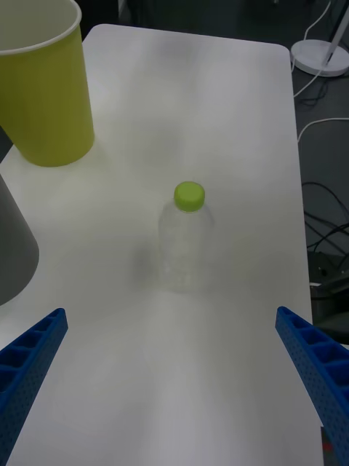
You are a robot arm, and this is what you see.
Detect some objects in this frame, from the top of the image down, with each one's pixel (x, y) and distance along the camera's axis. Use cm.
- white round stand base: [309, 54], 214.8 cm
- black cable: [310, 103], 192.5 cm
- yellow-green bucket: [45, 111], 45.9 cm
- black cable: [325, 222], 141.1 cm
- clear plastic bottle: [185, 226], 30.1 cm

